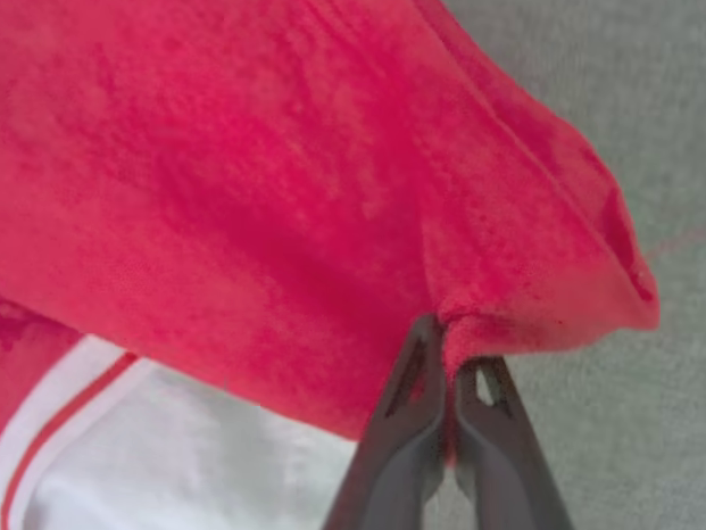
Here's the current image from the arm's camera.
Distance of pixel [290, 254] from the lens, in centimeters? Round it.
13 centimeters
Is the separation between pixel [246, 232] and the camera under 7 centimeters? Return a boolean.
false
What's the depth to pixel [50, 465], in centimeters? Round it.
15 centimeters
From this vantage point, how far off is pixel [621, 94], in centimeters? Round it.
13 centimeters
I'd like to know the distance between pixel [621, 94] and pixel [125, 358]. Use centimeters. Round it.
14 centimeters
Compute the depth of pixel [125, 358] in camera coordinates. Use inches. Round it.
6 inches
